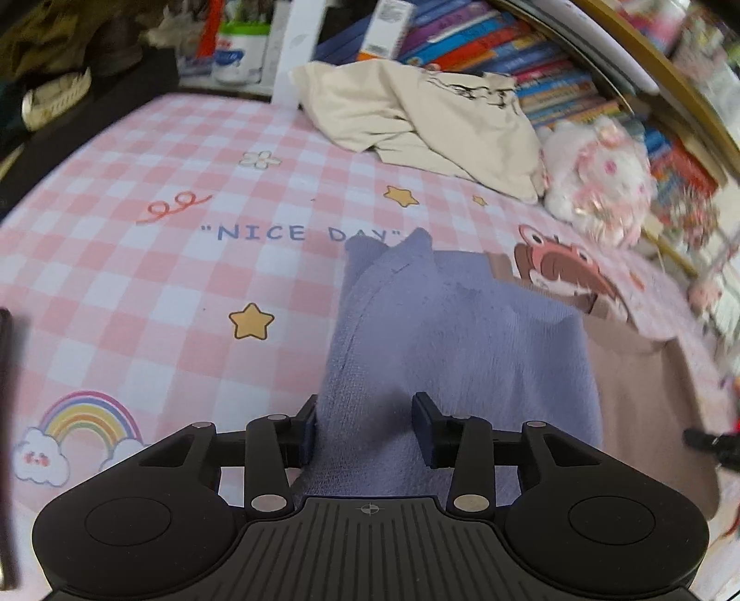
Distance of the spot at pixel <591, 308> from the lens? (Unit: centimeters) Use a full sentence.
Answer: The range from the camera to the spot at pixel <591, 308> is 27.5 cm.
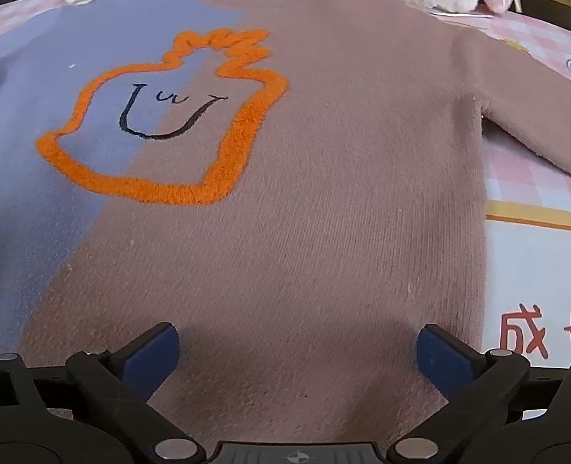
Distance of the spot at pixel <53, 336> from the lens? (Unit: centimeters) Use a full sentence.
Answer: The range from the camera to the spot at pixel <53, 336> is 15.1 cm.
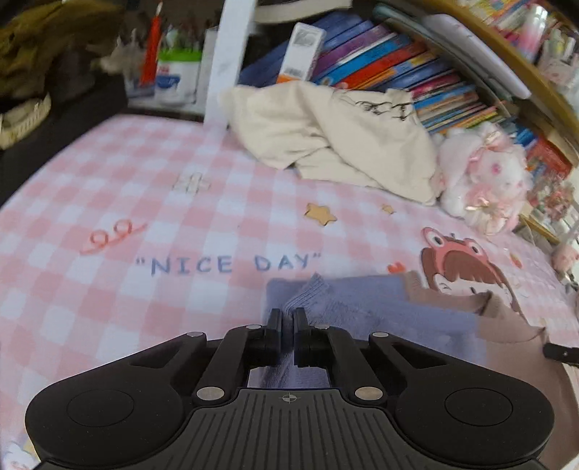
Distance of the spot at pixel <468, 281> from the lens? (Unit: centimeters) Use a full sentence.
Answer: The range from the camera to the spot at pixel <468, 281> is 27.8 cm.
